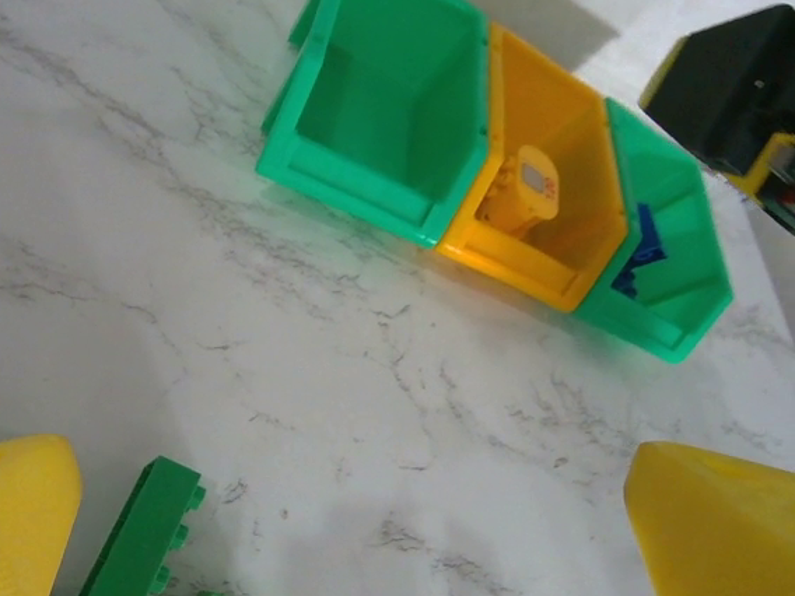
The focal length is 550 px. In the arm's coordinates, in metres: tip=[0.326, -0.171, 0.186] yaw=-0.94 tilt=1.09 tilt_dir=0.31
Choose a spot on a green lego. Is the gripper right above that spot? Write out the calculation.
Green lego: at (129, 571)
Going straight down, the gripper lands at: (159, 527)
Error right in the image ≈ -0.008 m
Error up in the image ≈ -0.015 m
Image right, in the arm's axes = (cos(yaw), sin(yaw)) = (cos(-0.94), sin(-0.94)) = (0.590, -0.808)
Image up, in the arm's axes = (-sin(yaw), cos(yaw)) = (0.808, 0.590)
Move = error right × image right + error up × image up = -0.008 × (0.590, -0.808) + (-0.015) × (0.808, 0.590) = (-0.017, -0.002) m
New position = tip + move = (0.326, -0.171) + (-0.017, -0.002) = (0.309, -0.173) m
Length of the move = √((-0.017)² + (-0.002)²) = 0.017 m
Lined up (within 0.02 m)? 0.017 < 0.02, so yes
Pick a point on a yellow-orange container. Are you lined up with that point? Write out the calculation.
Yellow-orange container: at (546, 111)
Going straight down, the gripper lands at: (159, 527)
Error right in the image ≈ 0.238 m
Error up in the image ≈ 0.312 m
Image right, in the arm's axes = (cos(yaw), sin(yaw)) = (cos(-0.94), sin(-0.94)) = (0.590, -0.808)
Image up, in the arm's axes = (-sin(yaw), cos(yaw)) = (0.808, 0.590)
Move = error right × image right + error up × image up = 0.238 × (0.590, -0.808) + 0.312 × (0.808, 0.590) = (0.393, -0.008) m
New position = tip + move = (0.326, -0.171) + (0.393, -0.008) = (0.719, -0.179) m
Length of the move = √(0.393² + (-0.008)²) = 0.393 m
Lined up (within 0.02 m)? 0.393 ≥ 0.02, so no
